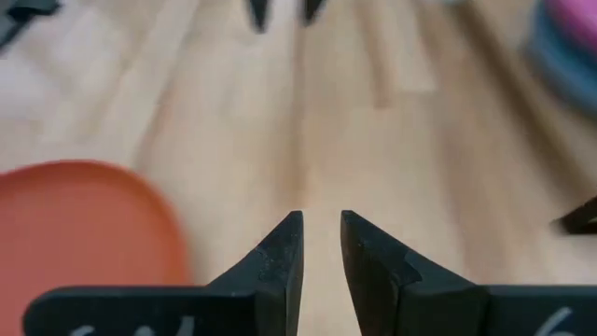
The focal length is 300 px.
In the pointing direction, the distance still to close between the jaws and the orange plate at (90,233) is 0.083 m.
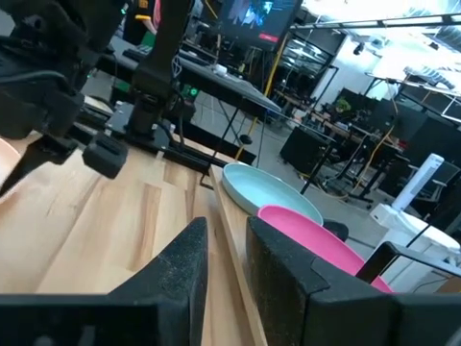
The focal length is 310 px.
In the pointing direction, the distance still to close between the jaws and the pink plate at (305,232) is 0.255 m.
